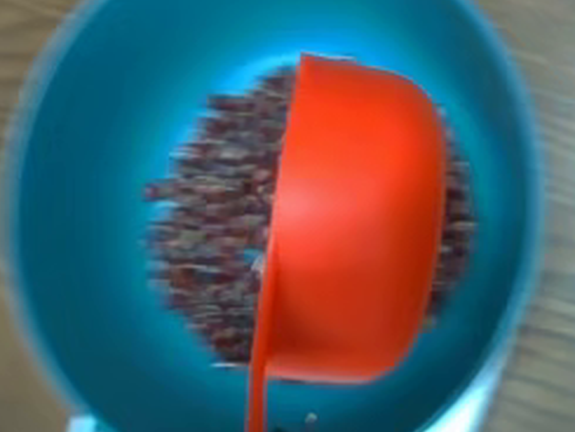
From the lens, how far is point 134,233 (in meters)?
0.287

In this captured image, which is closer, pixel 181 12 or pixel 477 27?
pixel 477 27

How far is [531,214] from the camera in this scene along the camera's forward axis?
0.194m

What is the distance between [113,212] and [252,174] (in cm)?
5.3

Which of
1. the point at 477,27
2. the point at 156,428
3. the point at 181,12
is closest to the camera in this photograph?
the point at 477,27

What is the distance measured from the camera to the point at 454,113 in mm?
257

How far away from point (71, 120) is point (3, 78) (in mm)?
141

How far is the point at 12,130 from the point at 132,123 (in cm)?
12.2

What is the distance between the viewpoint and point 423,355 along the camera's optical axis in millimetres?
242

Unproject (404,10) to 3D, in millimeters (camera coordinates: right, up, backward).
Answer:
(36, 64, -237)

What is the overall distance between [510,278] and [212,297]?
0.381 ft

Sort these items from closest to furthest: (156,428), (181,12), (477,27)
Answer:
(477,27) < (156,428) < (181,12)

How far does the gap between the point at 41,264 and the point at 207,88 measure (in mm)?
90

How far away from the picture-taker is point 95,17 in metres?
0.244

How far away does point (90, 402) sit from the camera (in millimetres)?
233

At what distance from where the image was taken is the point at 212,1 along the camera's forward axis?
0.258 m

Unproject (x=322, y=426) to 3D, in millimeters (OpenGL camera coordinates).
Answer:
(11, -68, -247)

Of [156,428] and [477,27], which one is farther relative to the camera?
[156,428]

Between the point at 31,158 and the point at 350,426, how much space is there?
13.5 cm

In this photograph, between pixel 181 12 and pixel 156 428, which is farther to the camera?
pixel 181 12

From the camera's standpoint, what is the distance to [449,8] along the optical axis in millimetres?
211

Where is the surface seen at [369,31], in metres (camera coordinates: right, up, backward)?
(0.028, 0.063, -0.261)

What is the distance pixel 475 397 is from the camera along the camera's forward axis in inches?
10.75
